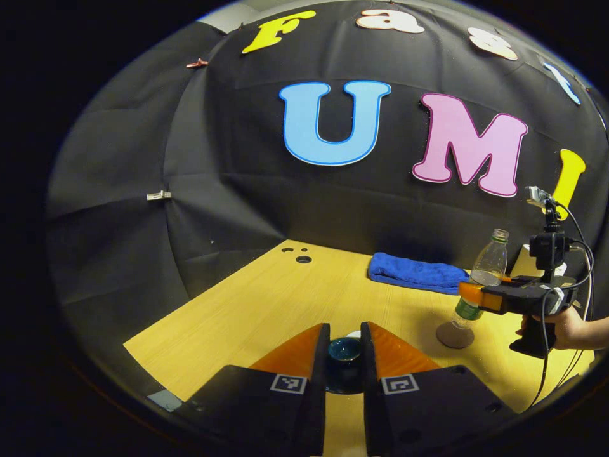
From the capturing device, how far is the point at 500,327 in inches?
10.45

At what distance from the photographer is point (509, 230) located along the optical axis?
0.425 m

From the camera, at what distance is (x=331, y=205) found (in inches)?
26.97

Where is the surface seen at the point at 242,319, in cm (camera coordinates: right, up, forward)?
(-15.2, -23.0, 41.4)

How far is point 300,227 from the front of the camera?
0.795 metres

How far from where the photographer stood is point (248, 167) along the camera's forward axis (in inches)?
28.61

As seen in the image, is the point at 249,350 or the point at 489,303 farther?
the point at 249,350

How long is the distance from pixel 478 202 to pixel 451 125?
0.278 metres

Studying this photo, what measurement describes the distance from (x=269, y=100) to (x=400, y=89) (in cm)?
41.2

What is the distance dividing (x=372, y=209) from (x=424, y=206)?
6.60 inches

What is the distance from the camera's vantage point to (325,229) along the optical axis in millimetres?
749

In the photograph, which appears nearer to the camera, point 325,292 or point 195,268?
point 325,292

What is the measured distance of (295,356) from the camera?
0.085 meters

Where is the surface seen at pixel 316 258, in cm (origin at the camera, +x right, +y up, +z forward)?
(4.2, -12.3, 73.4)

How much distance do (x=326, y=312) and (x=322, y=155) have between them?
497 millimetres

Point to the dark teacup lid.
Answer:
(344, 350)

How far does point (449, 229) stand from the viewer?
54.1 cm

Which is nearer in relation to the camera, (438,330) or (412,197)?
(438,330)
